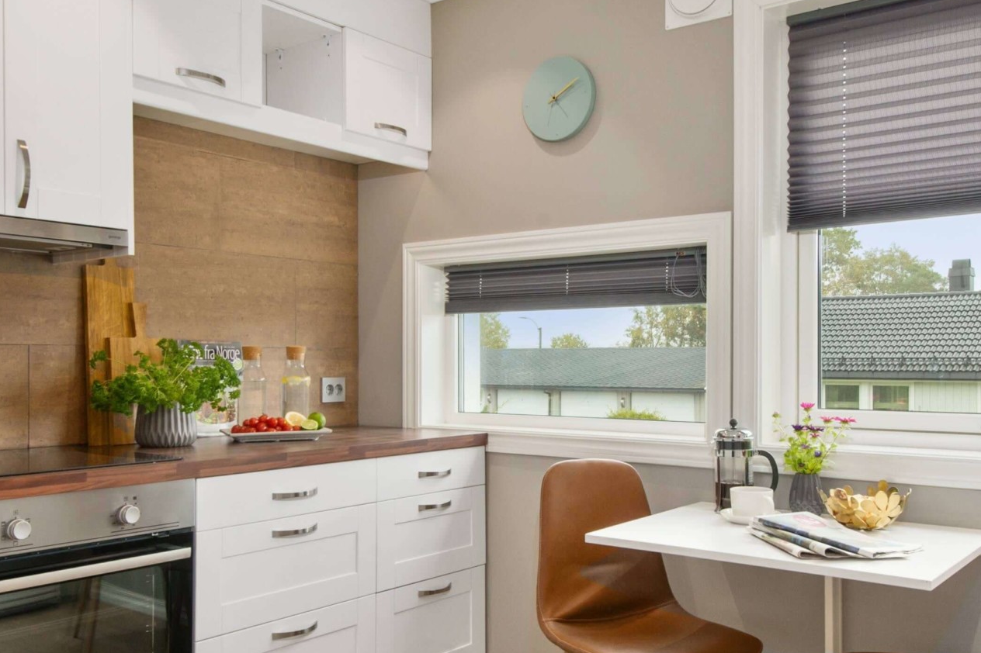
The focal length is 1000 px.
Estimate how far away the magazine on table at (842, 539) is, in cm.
226.0
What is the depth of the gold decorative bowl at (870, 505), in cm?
241.8
